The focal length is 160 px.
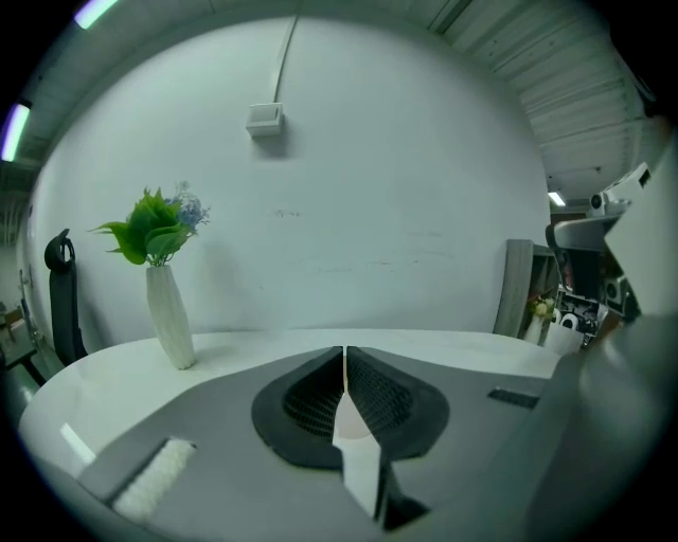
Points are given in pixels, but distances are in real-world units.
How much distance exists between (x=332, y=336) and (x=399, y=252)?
11.94 inches

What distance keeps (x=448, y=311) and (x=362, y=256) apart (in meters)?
0.406

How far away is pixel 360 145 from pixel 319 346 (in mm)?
546

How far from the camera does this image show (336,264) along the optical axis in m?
0.423

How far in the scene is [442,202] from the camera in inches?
17.97

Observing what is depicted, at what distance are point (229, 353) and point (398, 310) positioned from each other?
478mm

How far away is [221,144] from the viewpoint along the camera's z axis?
31.0cm

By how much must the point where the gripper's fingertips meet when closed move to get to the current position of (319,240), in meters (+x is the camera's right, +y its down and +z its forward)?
(-0.065, -0.132, 0.295)

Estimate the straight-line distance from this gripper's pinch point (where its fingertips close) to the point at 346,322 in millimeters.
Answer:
356

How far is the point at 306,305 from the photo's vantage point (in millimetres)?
424

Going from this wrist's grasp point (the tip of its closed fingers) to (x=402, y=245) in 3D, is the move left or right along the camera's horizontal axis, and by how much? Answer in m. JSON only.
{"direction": "right", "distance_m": 0.170}

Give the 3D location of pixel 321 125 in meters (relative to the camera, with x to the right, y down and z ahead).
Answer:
(-0.056, -0.410, 0.354)

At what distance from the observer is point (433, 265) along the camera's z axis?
0.482 meters

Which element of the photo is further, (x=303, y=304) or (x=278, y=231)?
(x=303, y=304)

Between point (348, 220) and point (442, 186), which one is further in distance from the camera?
point (442, 186)

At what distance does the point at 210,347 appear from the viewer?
30.1cm

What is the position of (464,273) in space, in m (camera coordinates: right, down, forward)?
(0.464, 0.009, 0.516)

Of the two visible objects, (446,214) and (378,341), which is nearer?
(378,341)

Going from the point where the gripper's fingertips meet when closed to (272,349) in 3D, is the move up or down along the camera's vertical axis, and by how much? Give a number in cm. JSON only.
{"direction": "down", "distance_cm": 12.8}

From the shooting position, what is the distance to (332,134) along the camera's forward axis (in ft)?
1.195

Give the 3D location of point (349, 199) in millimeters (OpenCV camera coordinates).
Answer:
(20, -191, 402)

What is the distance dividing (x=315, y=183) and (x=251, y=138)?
0.754 feet

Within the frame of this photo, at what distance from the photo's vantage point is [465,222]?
0.486 metres

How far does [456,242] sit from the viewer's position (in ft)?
1.602

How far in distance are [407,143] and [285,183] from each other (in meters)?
0.397
